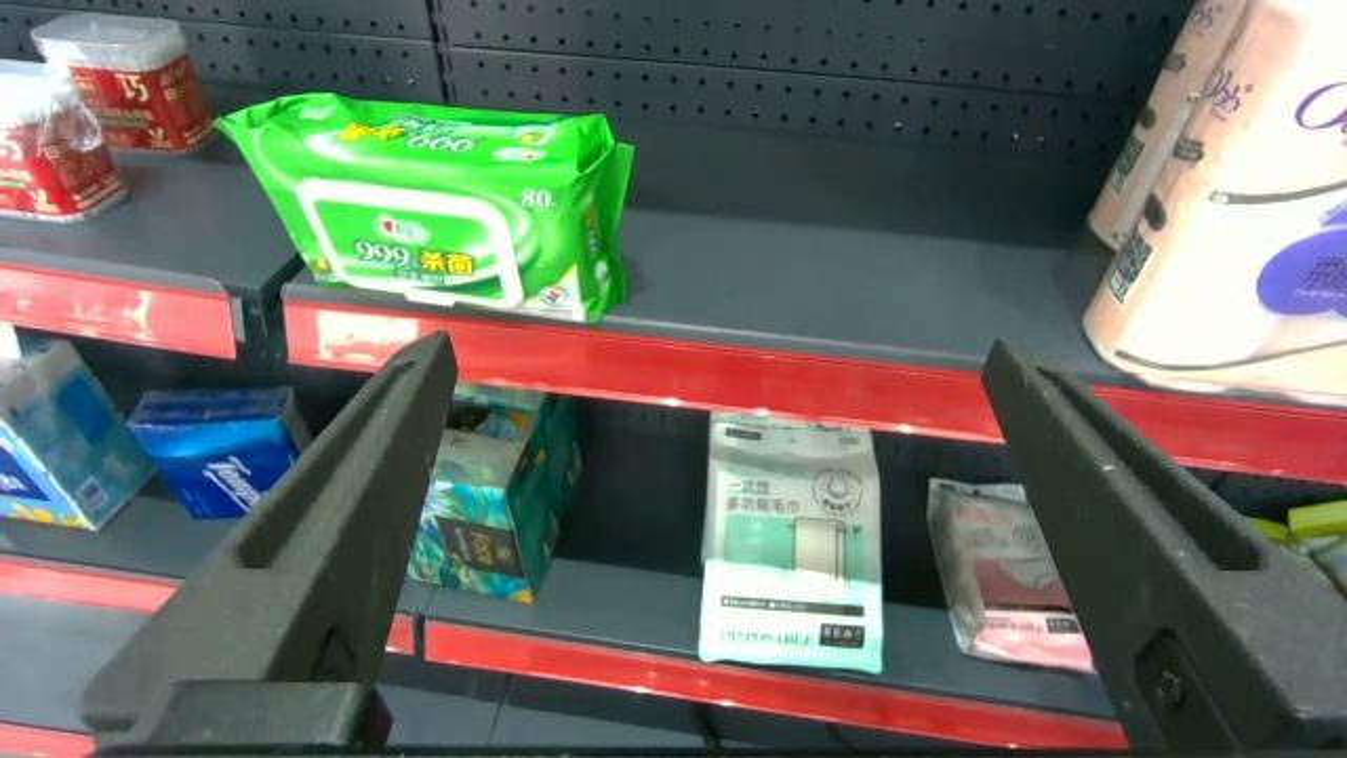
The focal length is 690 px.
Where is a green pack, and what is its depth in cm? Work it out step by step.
Pixel: (451, 203)
Edges: (269, 193), (617, 220)
Span in the image = sqrt((617 - 269)^2 + (220 - 193)^2) = 349 px
Physical span ≈ 17.2 cm
Distance from the camera = focal length * physical span / span in the image = 690 * 17.2 / 349 = 34.0 cm
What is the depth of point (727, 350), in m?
0.371
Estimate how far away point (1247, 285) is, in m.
0.326
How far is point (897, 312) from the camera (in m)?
0.402
